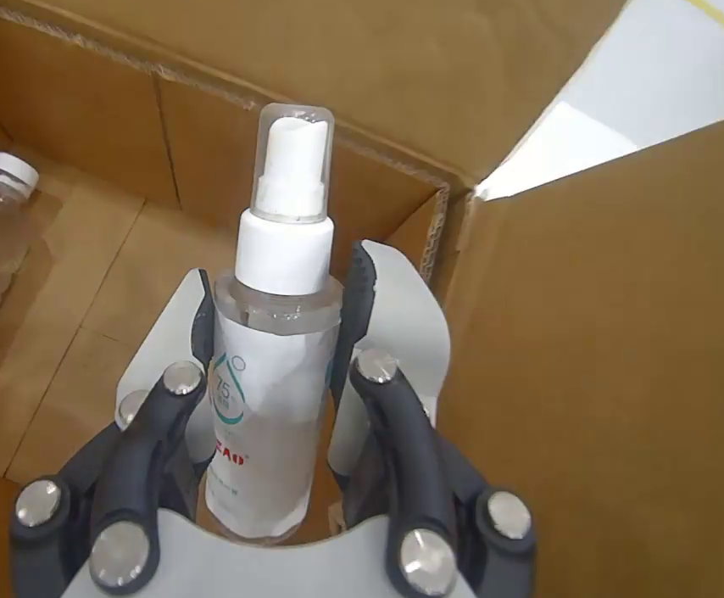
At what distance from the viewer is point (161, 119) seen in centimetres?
19.1

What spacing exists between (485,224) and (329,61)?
9.4 cm

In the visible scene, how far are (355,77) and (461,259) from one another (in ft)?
0.28

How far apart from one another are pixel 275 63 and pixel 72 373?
243 mm

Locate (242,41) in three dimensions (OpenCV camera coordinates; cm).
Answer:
(-4.8, -10.4, 15.2)

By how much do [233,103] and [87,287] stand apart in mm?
187

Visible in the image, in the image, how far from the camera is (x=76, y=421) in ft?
0.81

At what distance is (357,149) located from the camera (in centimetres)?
18.4

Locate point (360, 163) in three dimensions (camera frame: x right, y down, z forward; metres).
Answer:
(-0.002, -0.063, 0.189)

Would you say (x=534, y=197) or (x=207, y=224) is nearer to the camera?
(x=534, y=197)

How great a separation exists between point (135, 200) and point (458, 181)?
23.8 centimetres

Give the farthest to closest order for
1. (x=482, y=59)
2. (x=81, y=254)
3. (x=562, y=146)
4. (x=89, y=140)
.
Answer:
(x=562, y=146) → (x=81, y=254) → (x=89, y=140) → (x=482, y=59)

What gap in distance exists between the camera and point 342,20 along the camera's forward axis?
0.14 m

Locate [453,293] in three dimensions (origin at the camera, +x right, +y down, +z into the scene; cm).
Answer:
(3.6, -0.2, 17.8)

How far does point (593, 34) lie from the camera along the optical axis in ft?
0.47

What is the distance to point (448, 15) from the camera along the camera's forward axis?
0.14 meters

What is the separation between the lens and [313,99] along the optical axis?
169 mm

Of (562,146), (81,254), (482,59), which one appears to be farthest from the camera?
(562,146)

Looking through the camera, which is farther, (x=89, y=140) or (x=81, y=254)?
(x=81, y=254)

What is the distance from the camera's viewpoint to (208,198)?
261 mm

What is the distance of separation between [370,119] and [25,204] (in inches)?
10.20

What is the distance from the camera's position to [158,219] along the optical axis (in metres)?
0.29
